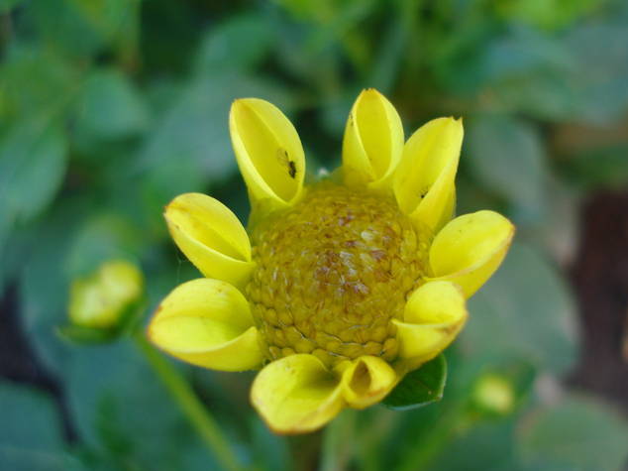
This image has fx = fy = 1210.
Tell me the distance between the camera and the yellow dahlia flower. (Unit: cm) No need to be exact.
17 cm from the camera.
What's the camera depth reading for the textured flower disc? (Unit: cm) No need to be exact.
Roughly 17 cm.
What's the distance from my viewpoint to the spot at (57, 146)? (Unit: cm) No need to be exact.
Depth: 30 cm.
